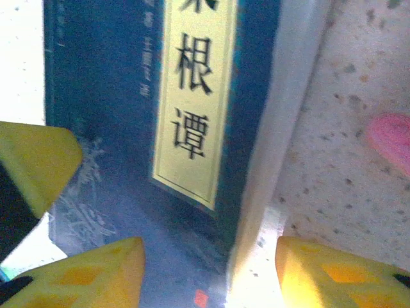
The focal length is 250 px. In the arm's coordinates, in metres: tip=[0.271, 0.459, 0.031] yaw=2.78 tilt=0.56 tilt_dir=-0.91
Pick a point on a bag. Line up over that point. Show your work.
Bag: pixel (391, 137)
Where the gripper would land: (224, 234)
Gap right in the picture: about 0.051 m
Gap up in the picture: about 0.043 m
Picture right, in the arm's axes = (cos(yaw), sin(yaw)) = (cos(2.78), sin(2.78)) = (-0.935, 0.354)
Picture up, in the arm's axes = (-sin(yaw), cos(yaw)) = (-0.354, -0.935)
Move = gap right * picture right + gap up * picture up = 0.051 * (-0.935, 0.354) + 0.043 * (-0.354, -0.935) = (-0.063, -0.022) m
Target = tip + move = (0.271, 0.459) + (-0.063, -0.022) = (0.208, 0.437) m
Length of the move = sqrt((-0.063)^2 + (-0.022)^2) = 0.067 m
Lined up before moving (within 0.02 m)? 0.067 >= 0.02, so no
